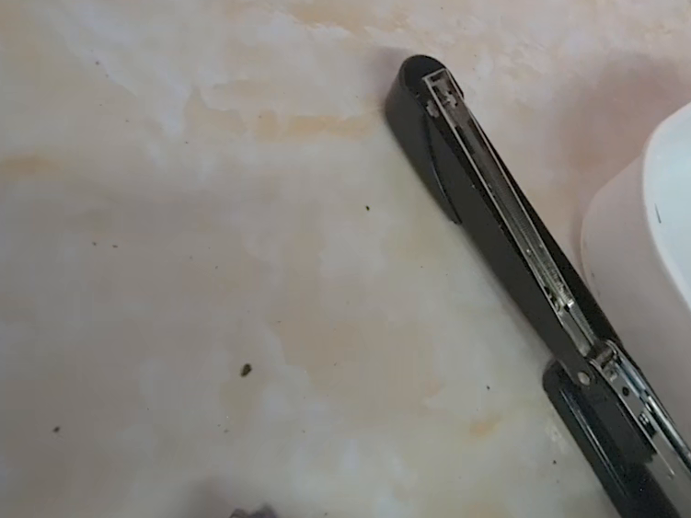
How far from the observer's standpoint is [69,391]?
8.60 inches

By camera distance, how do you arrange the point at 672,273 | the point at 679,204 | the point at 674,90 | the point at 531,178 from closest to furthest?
the point at 672,273
the point at 531,178
the point at 679,204
the point at 674,90

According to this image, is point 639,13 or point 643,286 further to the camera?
point 639,13

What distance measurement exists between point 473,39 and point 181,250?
0.169 m

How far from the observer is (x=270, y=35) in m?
0.270

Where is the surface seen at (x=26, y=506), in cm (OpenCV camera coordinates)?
(-8.3, 6.3, 20.9)

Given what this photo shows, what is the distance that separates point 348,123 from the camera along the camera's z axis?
0.269m

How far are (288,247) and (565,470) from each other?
0.143 metres

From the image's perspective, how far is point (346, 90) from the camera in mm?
273

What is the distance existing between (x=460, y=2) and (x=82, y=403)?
0.229 meters

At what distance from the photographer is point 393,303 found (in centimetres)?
25.4

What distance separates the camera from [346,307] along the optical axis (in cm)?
24.8

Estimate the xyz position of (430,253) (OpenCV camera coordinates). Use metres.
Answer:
(0.037, -0.002, 0.264)

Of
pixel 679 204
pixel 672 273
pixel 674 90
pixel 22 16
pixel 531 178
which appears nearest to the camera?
pixel 672 273

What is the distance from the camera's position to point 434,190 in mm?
268

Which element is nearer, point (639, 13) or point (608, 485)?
point (608, 485)

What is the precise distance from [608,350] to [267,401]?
13.3 centimetres

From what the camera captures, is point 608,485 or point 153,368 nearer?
point 153,368

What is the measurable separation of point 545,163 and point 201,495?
19.6 centimetres

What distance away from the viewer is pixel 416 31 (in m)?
0.293

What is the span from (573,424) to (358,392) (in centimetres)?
9.4

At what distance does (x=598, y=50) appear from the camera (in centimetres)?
33.1

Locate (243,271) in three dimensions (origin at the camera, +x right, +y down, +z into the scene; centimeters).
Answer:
(-3.3, 0.3, 24.1)
